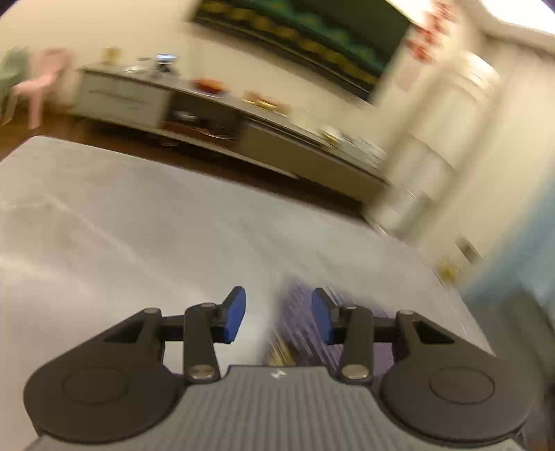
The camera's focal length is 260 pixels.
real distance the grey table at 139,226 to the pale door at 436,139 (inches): 75.2
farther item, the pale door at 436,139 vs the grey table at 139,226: pale door
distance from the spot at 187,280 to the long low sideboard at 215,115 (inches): 55.0
